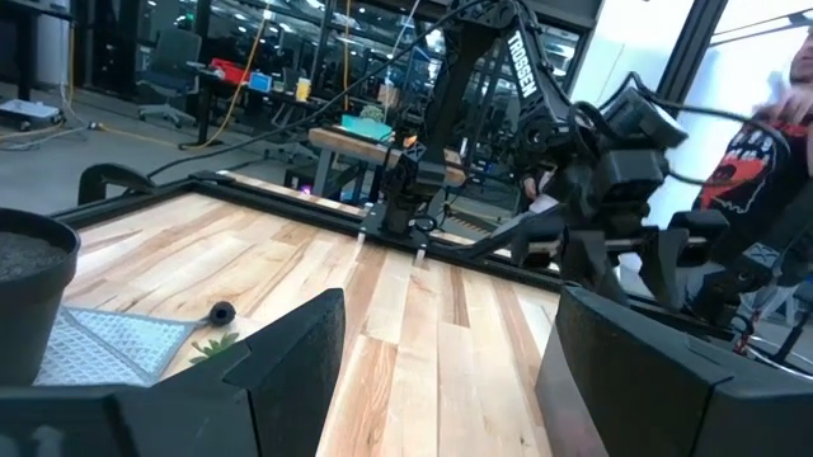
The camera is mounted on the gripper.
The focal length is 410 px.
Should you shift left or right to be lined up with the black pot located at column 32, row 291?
left
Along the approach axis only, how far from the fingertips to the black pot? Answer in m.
0.116
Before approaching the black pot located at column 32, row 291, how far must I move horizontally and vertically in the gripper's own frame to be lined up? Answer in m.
0.233 left; 0.059 down
